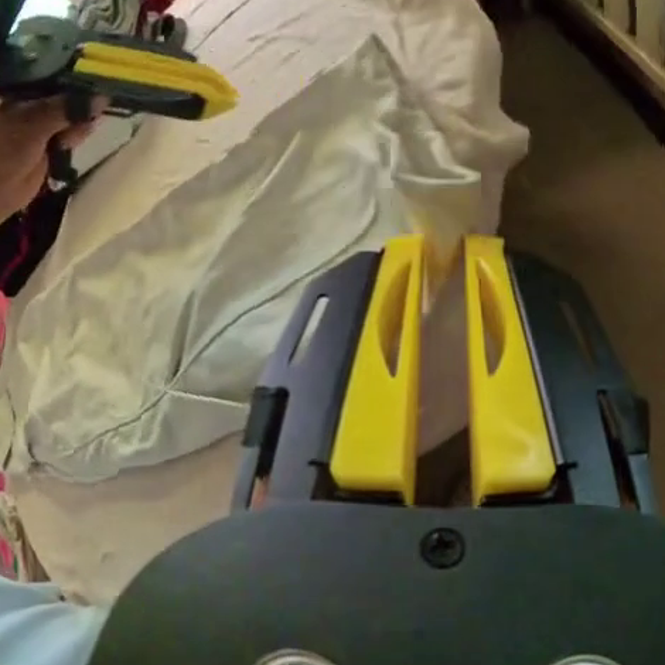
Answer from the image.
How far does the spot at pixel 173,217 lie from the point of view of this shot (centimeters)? 39.4
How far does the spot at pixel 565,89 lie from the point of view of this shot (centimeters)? 94.4
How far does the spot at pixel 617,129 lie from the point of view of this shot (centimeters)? 83.2
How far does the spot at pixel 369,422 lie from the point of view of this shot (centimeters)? 7.4
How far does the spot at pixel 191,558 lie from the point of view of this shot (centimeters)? 5.6
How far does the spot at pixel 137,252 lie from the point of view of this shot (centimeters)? 43.3
